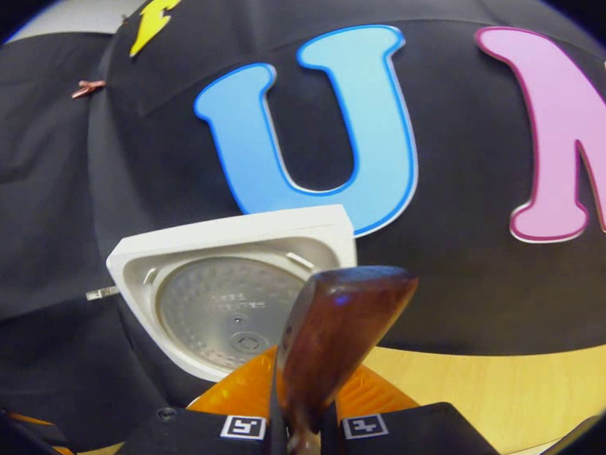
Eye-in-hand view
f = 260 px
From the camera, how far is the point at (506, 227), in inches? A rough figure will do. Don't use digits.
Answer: nine inches
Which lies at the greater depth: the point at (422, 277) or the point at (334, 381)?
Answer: the point at (422, 277)
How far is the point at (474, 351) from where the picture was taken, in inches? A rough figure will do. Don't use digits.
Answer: fourteen inches
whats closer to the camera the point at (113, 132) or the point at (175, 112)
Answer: the point at (175, 112)
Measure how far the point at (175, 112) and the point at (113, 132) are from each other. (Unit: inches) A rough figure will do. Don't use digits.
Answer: ten inches
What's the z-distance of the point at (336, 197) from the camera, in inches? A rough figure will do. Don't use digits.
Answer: thirteen inches
